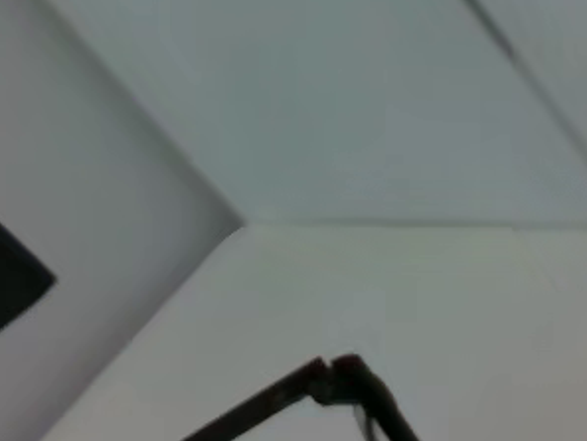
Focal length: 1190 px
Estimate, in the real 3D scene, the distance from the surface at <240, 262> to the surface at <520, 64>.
35.4 centimetres
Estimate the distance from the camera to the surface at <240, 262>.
83.9 centimetres
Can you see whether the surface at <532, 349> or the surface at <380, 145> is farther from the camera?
the surface at <380, 145>
